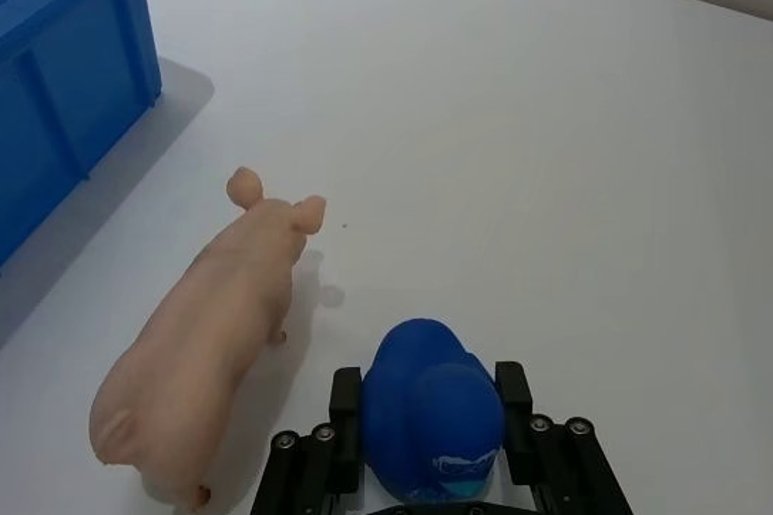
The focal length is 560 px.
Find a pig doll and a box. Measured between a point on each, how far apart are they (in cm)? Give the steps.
Pig doll: pixel (195, 362), depth ≈ 12.8 cm
Box: pixel (46, 34), depth ≈ 16.8 cm
Gap in the image plane ≈ 10.9 cm
Depth gap = 16.8 - 12.8 = 4.0 cm
Straight-line distance = √(gap in the image plane² + depth gap²) = √(10.9² + 4.0²) = 11.6 cm
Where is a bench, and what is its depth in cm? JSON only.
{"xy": [601, 160], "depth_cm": 27.1}
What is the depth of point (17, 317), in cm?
17.6
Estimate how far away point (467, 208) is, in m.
0.239
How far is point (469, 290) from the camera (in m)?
0.213
